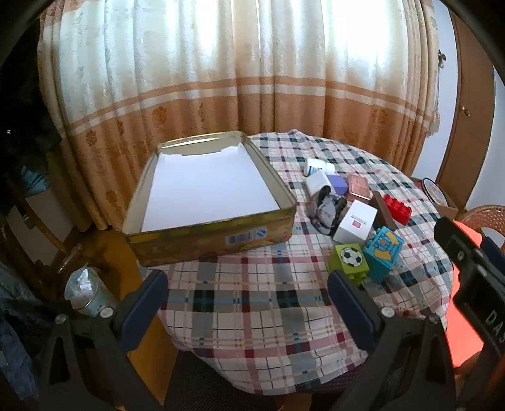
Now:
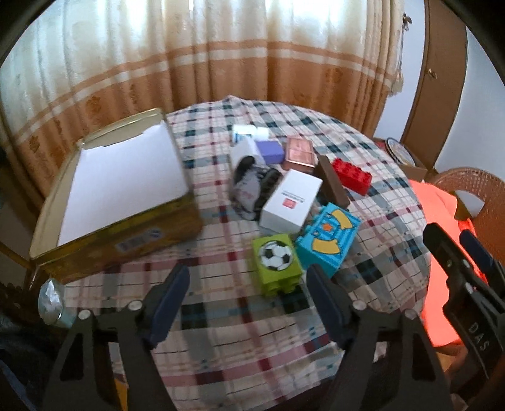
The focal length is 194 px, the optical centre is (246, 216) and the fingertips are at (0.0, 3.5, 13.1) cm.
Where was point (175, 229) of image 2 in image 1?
[276, 232]
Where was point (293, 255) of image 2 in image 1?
[362, 258]
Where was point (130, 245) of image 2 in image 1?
[237, 239]
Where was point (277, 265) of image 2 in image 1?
[353, 263]
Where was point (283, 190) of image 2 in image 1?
[352, 214]
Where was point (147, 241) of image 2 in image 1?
[252, 238]
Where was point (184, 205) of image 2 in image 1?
[291, 213]
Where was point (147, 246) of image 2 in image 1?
[249, 243]
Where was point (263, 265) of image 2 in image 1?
[344, 262]
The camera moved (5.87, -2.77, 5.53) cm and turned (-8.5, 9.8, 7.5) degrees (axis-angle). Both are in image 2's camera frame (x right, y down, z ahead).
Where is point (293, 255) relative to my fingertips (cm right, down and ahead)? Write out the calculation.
Match in image 1: (362, 258)
Lens distortion: noticeable, but triangulation still works here
Without the rotation = (362, 258) rotated by (8.5, -9.8, -7.5) degrees = (322, 215)
Shift in y = 215 - 255 = -40 px
Pixels from centre = 215 - 216 = -1 px
Depth = (focal length × move down - pixels from centre × move ahead) / shift = (194 × (-2.77) - (-1) × 5.53) / (-40) = (-537.38 - (-5.53)) / (-40) = -531.85 / (-40) = 13.3 cm
Right of the camera = (x - centre x) × depth / focal length = (293 - 246) × 13.3 / 194 = 3.2 cm
Down from the camera = (y - centre y) × depth / focal length = (255 - 216) × 13.3 / 194 = 2.7 cm
Offset = (right, down, depth) - fingertips = (3.2, 2.7, 13.3) - (0.0, 3.5, 13.1) = (3.2, -0.8, 0.2) cm
Between the fingers? maybe
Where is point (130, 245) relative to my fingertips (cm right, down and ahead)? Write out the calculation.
Match in image 1: (237, 239)
Lens distortion: too large to triangulate
Estimated depth ≈ 14.5 cm
Right of the camera ≈ -10.1 cm
Down from the camera ≈ 2.6 cm
Offset = (right, down, depth) - fingertips = (-10.1, 2.6, 14.5) - (0.0, 3.5, 13.1) = (-10.1, -0.9, 1.4) cm
Between the fingers? no
